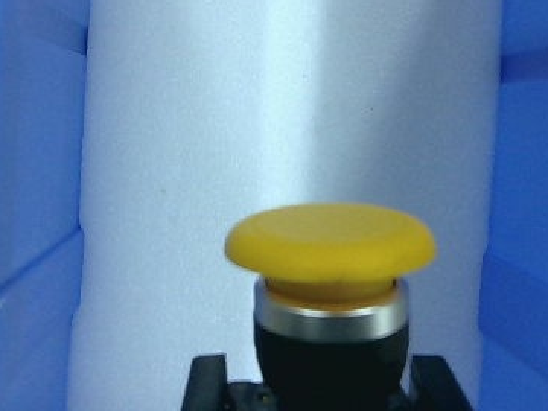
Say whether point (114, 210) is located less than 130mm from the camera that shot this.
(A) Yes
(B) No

B

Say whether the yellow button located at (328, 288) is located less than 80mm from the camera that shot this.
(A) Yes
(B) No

B

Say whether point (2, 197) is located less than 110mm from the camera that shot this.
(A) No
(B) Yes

A

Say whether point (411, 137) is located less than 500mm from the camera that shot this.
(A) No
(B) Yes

B

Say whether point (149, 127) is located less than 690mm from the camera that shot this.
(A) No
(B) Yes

B

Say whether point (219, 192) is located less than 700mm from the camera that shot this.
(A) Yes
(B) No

A

